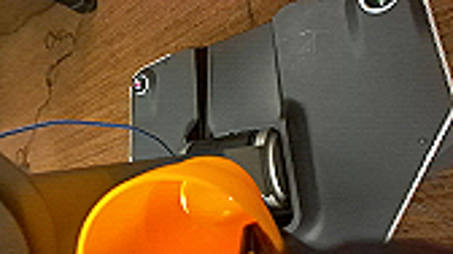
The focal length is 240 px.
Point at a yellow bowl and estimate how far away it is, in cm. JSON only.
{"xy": [182, 209], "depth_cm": 16.1}
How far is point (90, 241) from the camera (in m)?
0.111
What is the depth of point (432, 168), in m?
0.326
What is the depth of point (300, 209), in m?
0.368
